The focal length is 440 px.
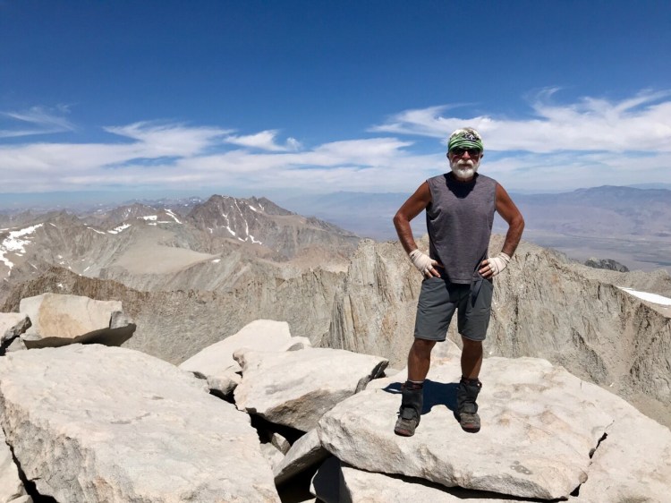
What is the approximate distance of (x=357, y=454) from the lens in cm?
460

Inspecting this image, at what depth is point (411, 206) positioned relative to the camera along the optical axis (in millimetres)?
4602

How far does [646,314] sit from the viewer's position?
16.6 m

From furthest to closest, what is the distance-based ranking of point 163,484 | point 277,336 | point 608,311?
1. point 608,311
2. point 277,336
3. point 163,484

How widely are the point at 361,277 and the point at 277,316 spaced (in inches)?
341

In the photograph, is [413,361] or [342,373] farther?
[342,373]

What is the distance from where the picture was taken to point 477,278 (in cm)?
461

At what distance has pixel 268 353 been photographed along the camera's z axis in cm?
790

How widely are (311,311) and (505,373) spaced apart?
2160cm

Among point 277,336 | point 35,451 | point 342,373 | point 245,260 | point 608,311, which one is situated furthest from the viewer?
point 245,260

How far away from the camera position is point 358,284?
2067cm

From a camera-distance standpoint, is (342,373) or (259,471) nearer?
(259,471)

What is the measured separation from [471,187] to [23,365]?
627 centimetres

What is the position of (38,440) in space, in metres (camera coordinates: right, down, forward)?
(-3.08, 1.97, 4.62)

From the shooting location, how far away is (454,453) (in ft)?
13.9

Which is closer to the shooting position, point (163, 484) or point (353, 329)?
point (163, 484)

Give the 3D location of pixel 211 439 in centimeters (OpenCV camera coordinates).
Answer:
(-131, 200, 471)

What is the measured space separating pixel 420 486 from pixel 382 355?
13.9 m

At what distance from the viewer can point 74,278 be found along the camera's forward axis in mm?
29016

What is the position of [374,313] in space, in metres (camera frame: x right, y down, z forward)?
(1.71, 2.74, 19.56)

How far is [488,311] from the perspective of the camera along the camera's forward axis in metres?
4.79

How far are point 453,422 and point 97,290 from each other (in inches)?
1162

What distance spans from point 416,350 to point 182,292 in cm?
2378
